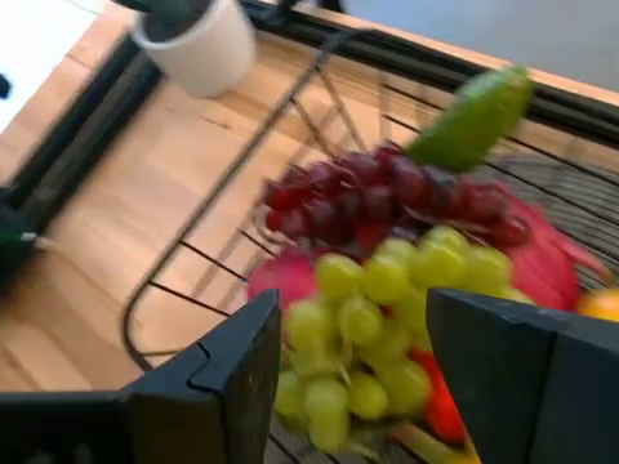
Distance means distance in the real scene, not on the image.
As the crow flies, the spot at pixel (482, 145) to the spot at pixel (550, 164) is 11.1 cm.
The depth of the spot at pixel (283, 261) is 24.8 cm.
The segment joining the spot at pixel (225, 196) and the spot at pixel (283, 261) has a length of 16.5 cm.
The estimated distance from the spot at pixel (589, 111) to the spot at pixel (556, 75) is 6.4 cm.
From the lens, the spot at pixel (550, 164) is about 30.5 cm away.
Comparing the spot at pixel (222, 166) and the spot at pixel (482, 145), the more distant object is the spot at pixel (222, 166).
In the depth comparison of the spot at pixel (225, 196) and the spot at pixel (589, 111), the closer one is the spot at pixel (589, 111).
